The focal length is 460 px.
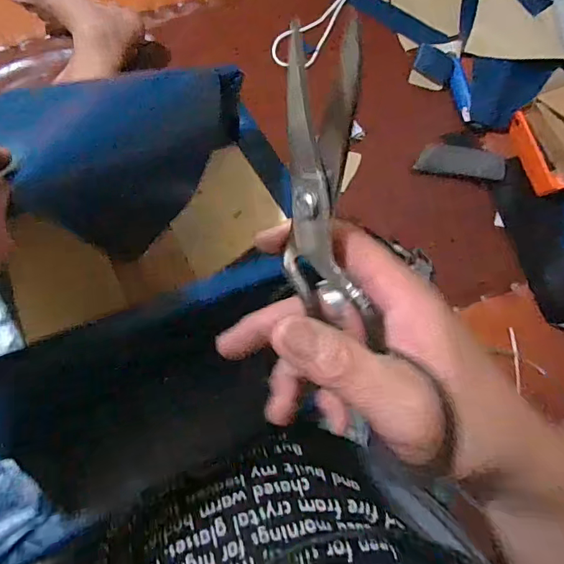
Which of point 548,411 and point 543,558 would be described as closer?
point 543,558

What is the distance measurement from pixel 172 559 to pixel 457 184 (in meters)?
0.691

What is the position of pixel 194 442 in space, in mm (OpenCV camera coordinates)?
(-78, 131, 417)

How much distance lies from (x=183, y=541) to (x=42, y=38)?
0.810m

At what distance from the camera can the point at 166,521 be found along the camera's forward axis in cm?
35.7

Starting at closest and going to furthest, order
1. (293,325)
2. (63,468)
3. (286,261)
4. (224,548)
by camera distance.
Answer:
(293,325) < (286,261) < (224,548) < (63,468)

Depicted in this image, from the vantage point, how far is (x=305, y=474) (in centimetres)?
37.9

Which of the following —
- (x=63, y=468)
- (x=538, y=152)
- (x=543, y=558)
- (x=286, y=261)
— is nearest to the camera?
(x=286, y=261)

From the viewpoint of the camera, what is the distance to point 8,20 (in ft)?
2.362

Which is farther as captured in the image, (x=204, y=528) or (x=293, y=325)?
(x=204, y=528)

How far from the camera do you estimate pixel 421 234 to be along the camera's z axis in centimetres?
81.2

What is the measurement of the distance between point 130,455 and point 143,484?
24mm

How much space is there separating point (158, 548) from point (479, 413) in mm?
239

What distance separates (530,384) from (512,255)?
19.5 cm

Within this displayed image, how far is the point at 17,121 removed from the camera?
0.280 metres

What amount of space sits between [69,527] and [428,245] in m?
0.644

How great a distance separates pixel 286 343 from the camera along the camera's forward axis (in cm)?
20.1

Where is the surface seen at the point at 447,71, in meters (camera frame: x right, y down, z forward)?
(0.287, -0.376, 0.794)

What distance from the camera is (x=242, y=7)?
30.65 inches

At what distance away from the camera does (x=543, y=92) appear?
0.743 metres

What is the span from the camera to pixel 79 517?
15.49 inches

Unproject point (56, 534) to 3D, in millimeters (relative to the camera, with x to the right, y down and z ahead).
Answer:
(-183, 196, 389)

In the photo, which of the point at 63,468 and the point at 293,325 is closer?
the point at 293,325
